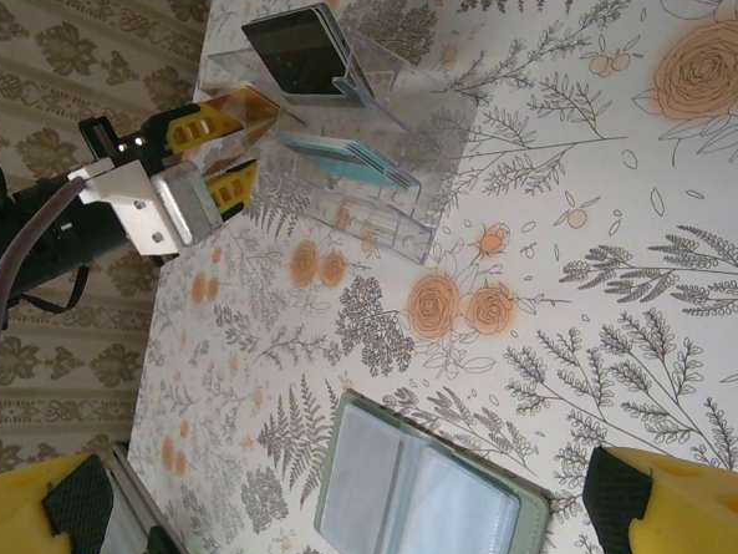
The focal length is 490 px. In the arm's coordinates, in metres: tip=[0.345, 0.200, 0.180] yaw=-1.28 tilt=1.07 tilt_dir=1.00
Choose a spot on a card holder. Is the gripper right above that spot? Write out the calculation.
Card holder: at (427, 513)
Going straight down, the gripper lands at: (661, 444)
Offset right in the picture ≈ -0.123 m
Offset up in the picture ≈ -0.036 m
Picture right, in the arm's axes = (cos(yaw), sin(yaw)) = (cos(-1.28), sin(-1.28)) = (0.287, -0.958)
Picture up, in the arm's axes = (-sin(yaw), cos(yaw)) = (0.958, 0.287)
Move = offset right * picture right + offset up * picture up = -0.123 * (0.287, -0.958) + (-0.036) * (0.958, 0.287) = (-0.070, 0.108) m
Target = tip + move = (0.345, 0.200) + (-0.070, 0.108) = (0.275, 0.308) m
Distance to move = sqrt((-0.070)^2 + 0.108^2) = 0.129 m
Lined up (within 0.02 m)? 0.129 >= 0.02, so no
